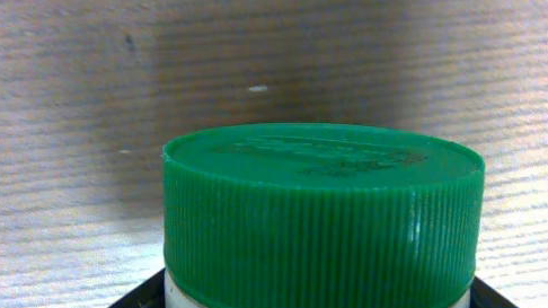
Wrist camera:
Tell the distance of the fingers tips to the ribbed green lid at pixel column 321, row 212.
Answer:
The ribbed green lid at pixel column 321, row 212 lies roughly 1.8 inches from the fingertips.
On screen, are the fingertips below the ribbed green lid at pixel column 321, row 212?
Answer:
Yes.
